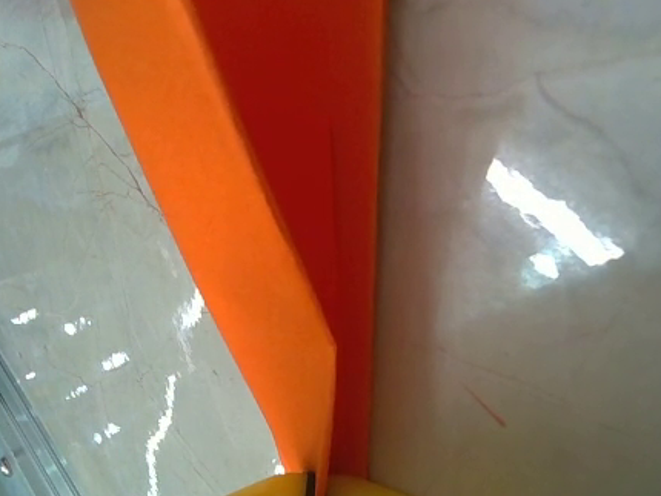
> camera-to-spot at pixel (59,160) minus camera-to-paper at pixel (269,137)?
approximately 63 millimetres
> Please verify whether the lens is less than 200 millimetres from the spot at pixel (169,493). (yes/no)
yes
> how far between the spot at pixel (448,484) and the paper at pixel (269,137)
approximately 47 millimetres
